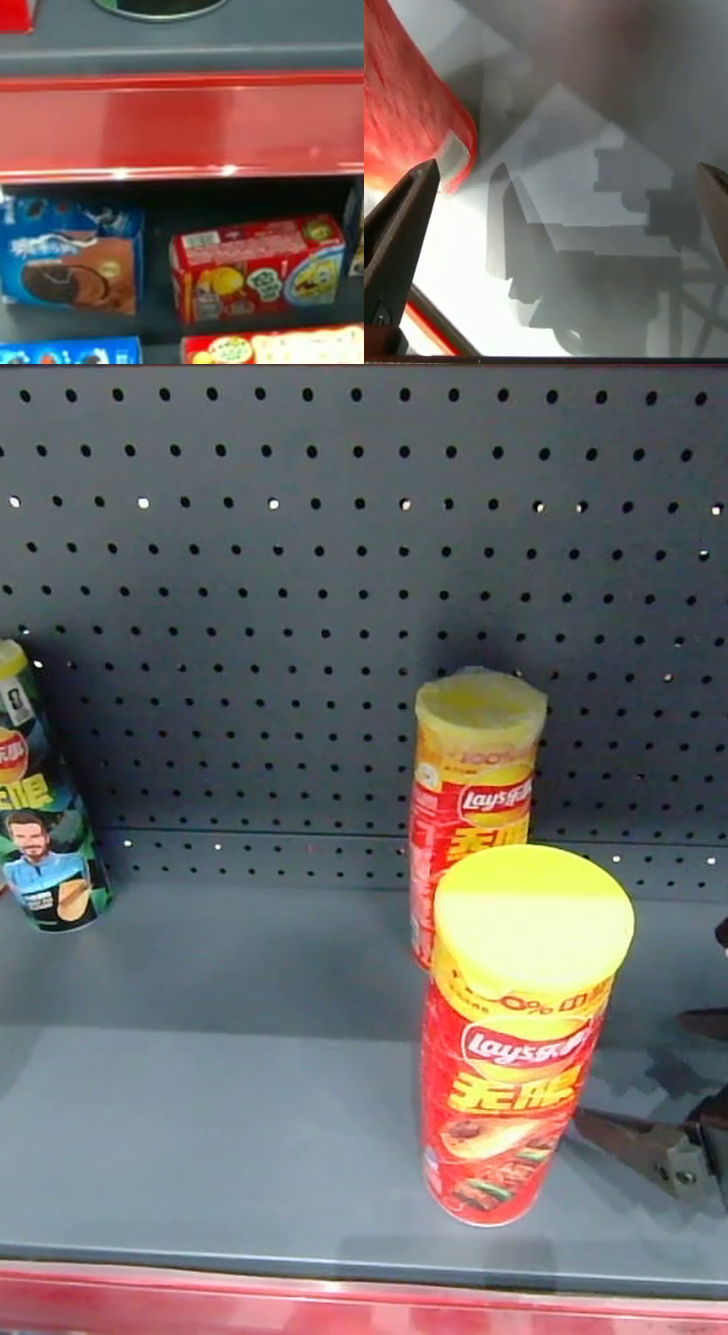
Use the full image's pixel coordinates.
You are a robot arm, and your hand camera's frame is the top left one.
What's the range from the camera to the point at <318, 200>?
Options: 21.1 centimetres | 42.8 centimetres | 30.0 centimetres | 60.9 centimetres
60.9 centimetres
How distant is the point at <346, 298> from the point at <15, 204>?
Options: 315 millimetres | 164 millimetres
315 millimetres
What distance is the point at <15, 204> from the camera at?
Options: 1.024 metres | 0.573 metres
0.573 metres
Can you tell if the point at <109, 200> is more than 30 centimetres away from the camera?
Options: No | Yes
Yes
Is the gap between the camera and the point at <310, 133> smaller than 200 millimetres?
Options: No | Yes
No
